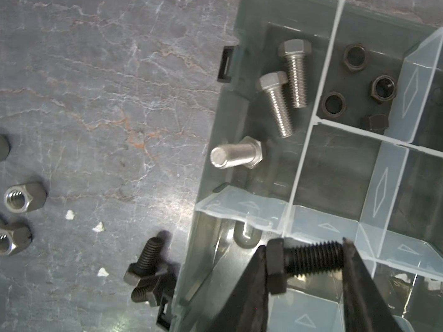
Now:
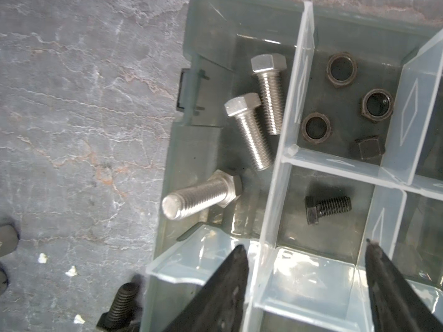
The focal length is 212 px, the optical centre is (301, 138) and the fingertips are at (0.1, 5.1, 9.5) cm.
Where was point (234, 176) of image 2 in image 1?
[260, 141]
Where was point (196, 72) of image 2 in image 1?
[244, 48]
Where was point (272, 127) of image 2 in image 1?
[296, 101]
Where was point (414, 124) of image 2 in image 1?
[415, 101]
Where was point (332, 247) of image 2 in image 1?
[339, 207]
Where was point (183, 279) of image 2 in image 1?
[227, 215]
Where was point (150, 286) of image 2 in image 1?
[195, 222]
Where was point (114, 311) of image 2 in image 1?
[144, 259]
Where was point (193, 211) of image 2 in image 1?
[233, 164]
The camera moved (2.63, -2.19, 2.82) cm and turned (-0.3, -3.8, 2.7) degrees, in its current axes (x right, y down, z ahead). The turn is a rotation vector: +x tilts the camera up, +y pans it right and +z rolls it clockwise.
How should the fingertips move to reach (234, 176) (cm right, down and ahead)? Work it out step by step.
In image 1: (260, 141)
Lens distortion: small
With the camera's turn undone = (260, 141) rotated by (0.3, 3.8, -2.7) degrees = (275, 141)
Shift in x = 275 - 234 = 41 px
Pixels from centre = 275 - 301 = -26 px
Depth = (focal length × move right - pixels from centre × move ahead) / shift = (212 × 2.63 - (-26) × 2.82) / 41 = (557.56 - (-73.32)) / 41 = 630.88 / 41 = 15.4 cm
Right of the camera ≈ -4.9 cm
Down from the camera ≈ 2.5 cm
From the fingertips = (right, down, depth) - fingertips = (-4.9, 2.5, 15.4) - (0.1, 5.1, 9.5) = (-5.0, -2.6, 5.9) cm
Would closing now pinch that exact spot? no
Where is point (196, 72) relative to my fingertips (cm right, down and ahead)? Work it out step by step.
In image 1: (244, 48)
Lens distortion: small
With the camera's turn undone = (244, 48) rotated by (0.3, 3.8, -2.7) degrees = (255, 51)
Shift in x = 255 - 196 = 59 px
Pixels from centre = 255 - 301 = -46 px
Depth = (focal length × move right - pixels from centre × move ahead) / shift = (212 × 2.63 - (-46) × 2.82) / 59 = (557.56 - (-129.72)) / 59 = 687.28 / 59 = 11.6 cm
Right of the camera ≈ -5.8 cm
Down from the camera ≈ -3.4 cm
From the fingertips = (right, down, depth) - fingertips = (-5.8, -3.4, 11.6) - (0.1, 5.1, 9.5) = (-5.9, -8.5, 2.1) cm
Would closing now pinch that exact spot? no
